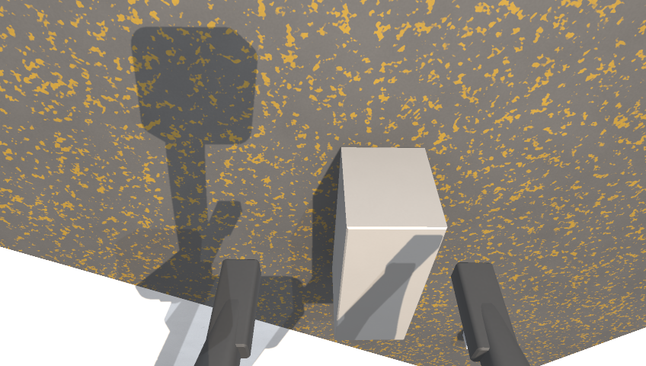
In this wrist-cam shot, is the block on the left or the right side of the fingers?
right

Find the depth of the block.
around 0.146 m

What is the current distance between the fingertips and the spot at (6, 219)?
around 0.183 m

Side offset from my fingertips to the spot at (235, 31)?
left: 0.039 m

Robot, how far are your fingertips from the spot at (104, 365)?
around 0.315 m

